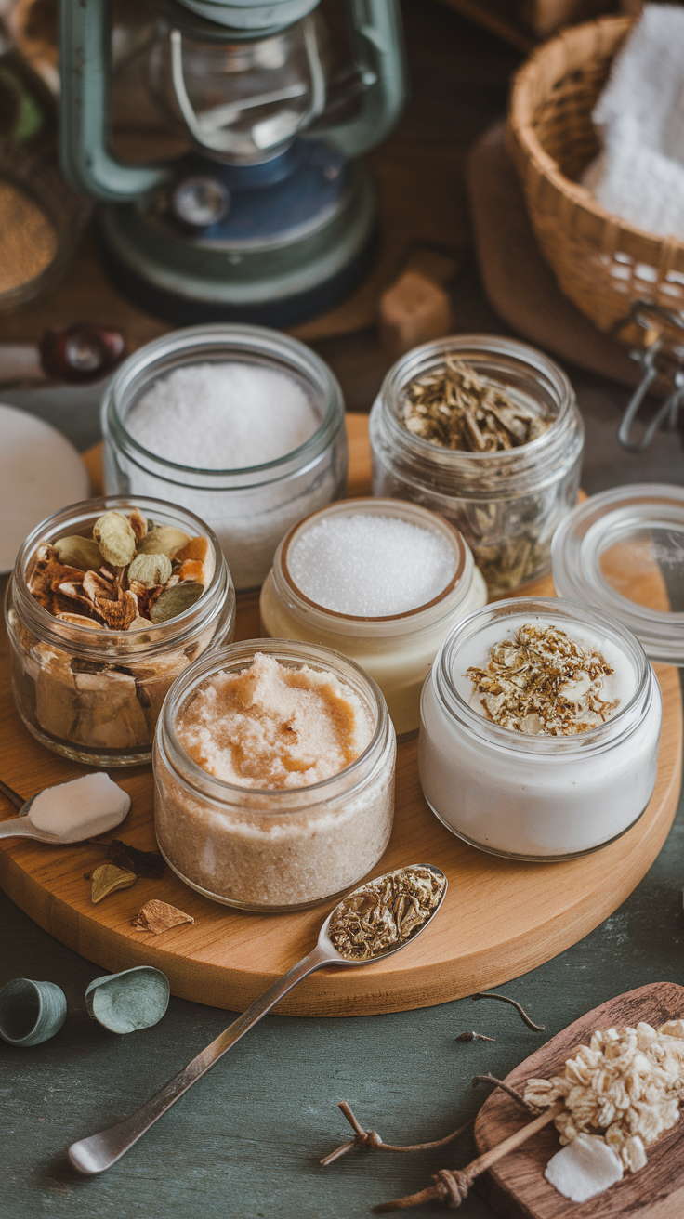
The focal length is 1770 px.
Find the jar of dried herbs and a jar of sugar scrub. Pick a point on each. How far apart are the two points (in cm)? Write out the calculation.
Jar of dried herbs: at (481, 449), depth ≈ 57.9 cm
Jar of sugar scrub: at (273, 776), depth ≈ 49.2 cm
Offset in the image plane ≈ 11.8 cm
Depth offset = 57.9 − 49.2 = 8.7 cm
Straight-line distance = √(offset in the image plane² + depth offset²) = √(11.8² + 8.7²) = 14.7 cm
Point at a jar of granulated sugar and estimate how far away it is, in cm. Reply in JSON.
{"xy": [227, 434], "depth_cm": 59.3}
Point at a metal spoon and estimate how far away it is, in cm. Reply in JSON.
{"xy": [203, 1061], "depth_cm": 47.9}
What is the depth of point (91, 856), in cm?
52.6
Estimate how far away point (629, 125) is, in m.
0.689
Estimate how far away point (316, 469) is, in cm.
58.5
